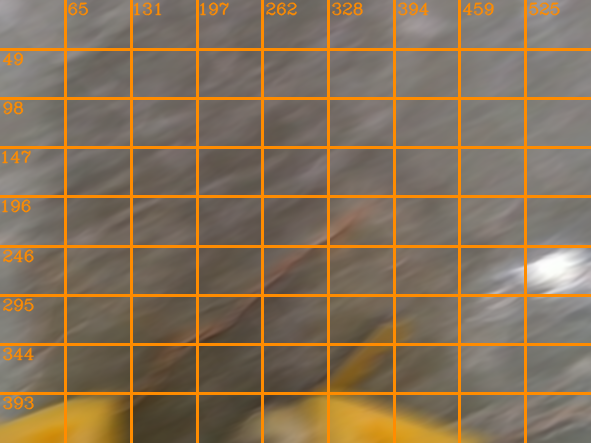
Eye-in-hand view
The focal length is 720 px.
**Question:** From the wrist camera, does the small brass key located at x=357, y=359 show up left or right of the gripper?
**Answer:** right

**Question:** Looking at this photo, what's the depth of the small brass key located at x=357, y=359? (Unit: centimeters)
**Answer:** 9.2 cm

